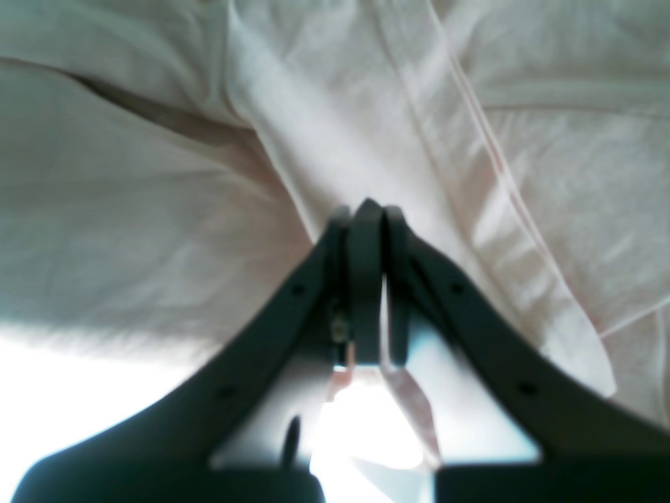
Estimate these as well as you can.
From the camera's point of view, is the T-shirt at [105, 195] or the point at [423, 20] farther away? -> Farther: the T-shirt at [105, 195]
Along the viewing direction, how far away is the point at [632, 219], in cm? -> Depth: 13.0 centimetres.
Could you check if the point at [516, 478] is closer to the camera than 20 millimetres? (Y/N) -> N
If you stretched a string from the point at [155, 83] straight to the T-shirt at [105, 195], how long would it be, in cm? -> Roughly 5.4 centimetres.
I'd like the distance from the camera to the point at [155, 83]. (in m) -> Depth: 0.175 metres.
